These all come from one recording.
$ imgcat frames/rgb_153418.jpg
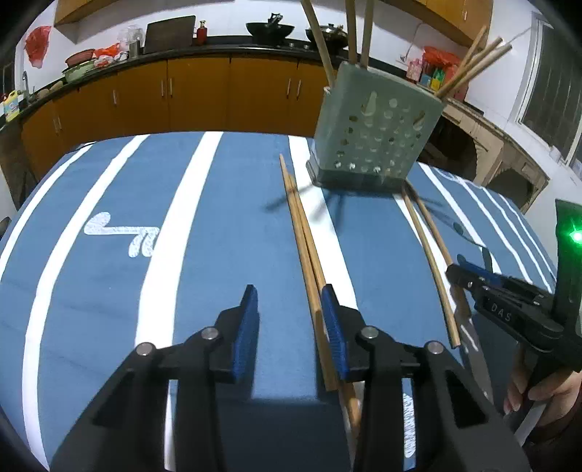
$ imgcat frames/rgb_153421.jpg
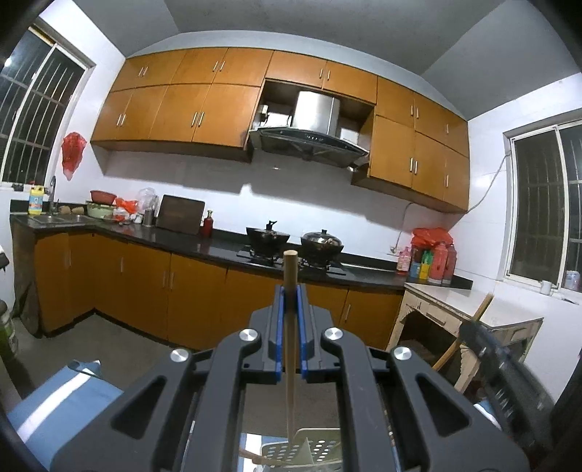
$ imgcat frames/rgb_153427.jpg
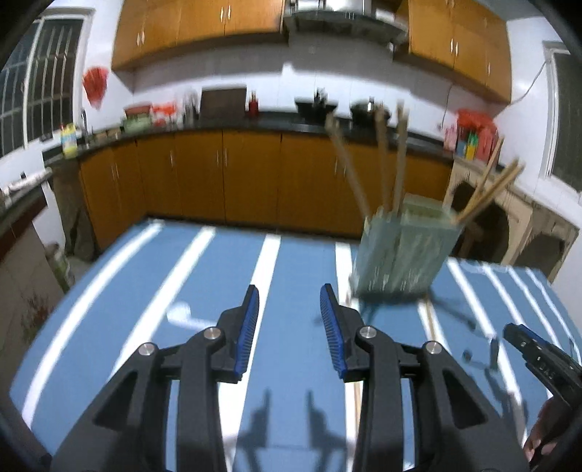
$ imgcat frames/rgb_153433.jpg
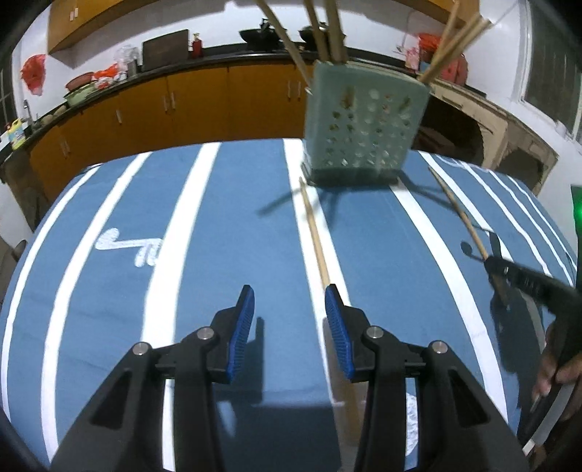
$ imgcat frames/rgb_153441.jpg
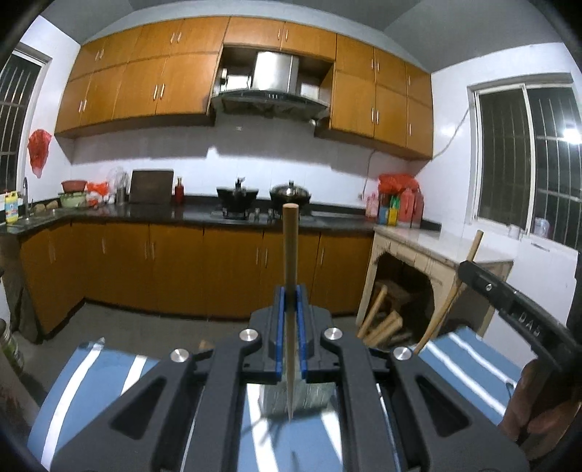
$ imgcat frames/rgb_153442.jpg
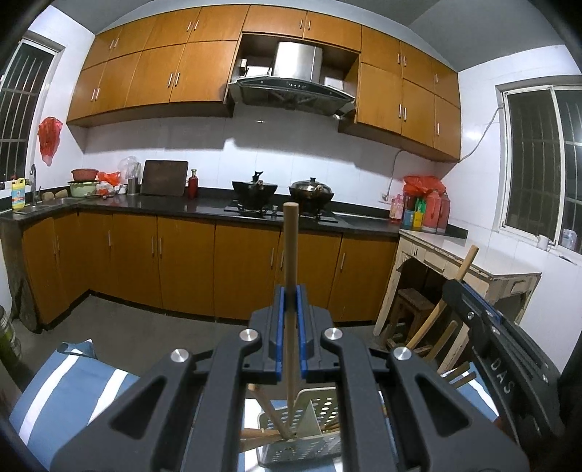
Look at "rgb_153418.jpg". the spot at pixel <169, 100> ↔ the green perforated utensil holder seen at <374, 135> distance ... 137 cm
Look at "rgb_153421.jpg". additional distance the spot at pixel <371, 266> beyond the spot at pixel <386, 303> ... 56 cm
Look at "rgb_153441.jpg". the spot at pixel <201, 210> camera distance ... 155 cm
